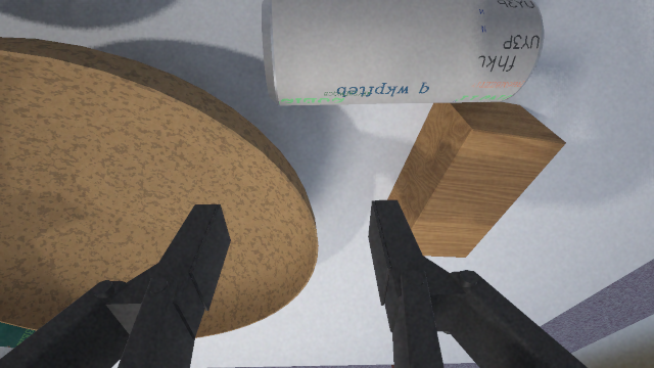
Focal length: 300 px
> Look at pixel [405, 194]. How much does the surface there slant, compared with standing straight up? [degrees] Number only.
0
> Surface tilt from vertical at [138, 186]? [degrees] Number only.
90
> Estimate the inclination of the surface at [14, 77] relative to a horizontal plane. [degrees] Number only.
38
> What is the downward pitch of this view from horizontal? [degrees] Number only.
48
